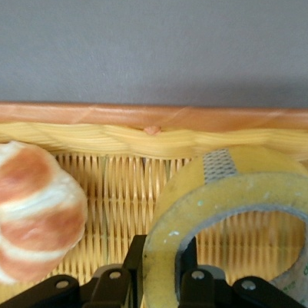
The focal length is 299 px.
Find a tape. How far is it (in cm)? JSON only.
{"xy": [264, 218], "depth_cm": 22.4}
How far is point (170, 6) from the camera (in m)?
0.199
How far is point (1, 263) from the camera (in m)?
0.190
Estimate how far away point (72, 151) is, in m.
0.212
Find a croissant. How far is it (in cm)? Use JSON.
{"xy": [26, 210], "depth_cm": 17.6}
